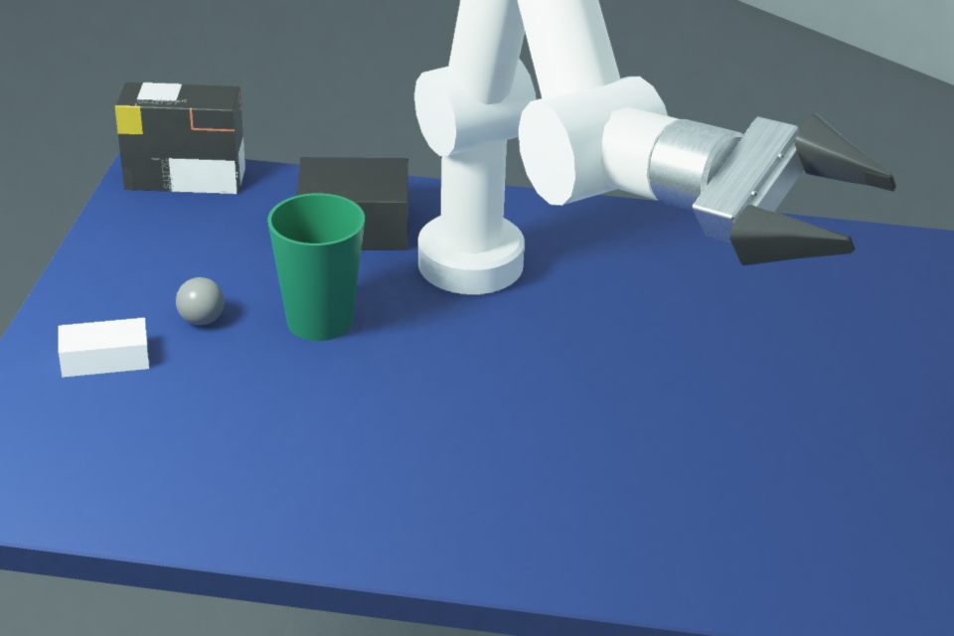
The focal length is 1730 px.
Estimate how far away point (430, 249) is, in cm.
159.6
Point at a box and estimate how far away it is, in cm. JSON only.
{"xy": [368, 190], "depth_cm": 163.9}
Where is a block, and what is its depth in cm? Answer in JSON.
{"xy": [102, 347], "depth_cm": 147.6}
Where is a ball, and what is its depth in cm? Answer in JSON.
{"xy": [200, 301], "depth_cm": 152.2}
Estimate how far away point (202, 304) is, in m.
1.522
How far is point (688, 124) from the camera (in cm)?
116.8
